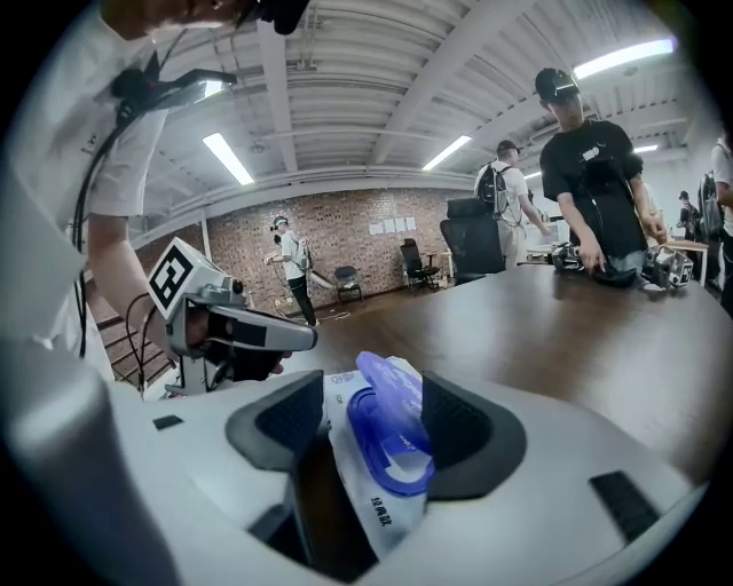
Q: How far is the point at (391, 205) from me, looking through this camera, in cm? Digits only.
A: 372.8
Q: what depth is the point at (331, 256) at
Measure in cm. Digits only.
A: 352.8
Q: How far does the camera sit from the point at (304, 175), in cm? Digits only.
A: 280.9
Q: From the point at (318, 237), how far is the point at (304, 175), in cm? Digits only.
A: 124.8
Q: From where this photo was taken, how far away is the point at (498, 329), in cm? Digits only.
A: 25.9
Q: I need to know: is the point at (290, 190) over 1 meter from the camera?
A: yes
